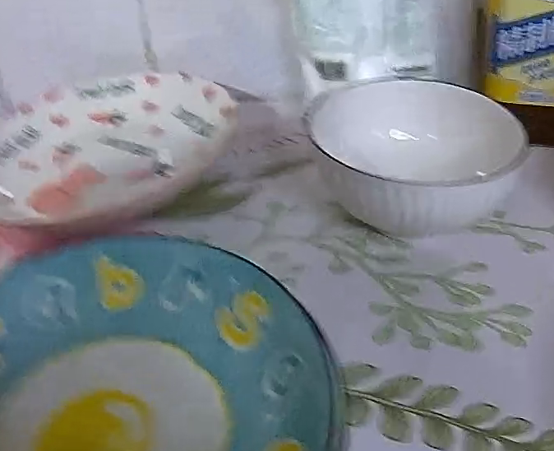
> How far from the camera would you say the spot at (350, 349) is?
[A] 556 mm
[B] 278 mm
B
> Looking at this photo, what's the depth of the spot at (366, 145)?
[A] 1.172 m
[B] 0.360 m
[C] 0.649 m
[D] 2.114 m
B
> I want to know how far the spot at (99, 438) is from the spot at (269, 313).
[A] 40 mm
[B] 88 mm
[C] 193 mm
B
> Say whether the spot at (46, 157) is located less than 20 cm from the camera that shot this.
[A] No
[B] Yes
A
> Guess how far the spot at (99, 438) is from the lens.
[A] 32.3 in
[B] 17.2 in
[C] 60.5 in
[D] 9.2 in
D
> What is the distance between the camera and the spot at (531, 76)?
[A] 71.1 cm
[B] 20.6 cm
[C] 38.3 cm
C
